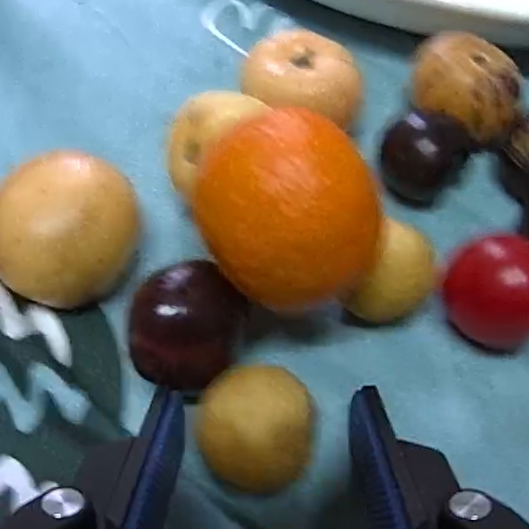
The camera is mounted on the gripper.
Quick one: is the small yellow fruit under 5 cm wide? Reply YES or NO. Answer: YES
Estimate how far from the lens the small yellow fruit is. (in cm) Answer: 10.8
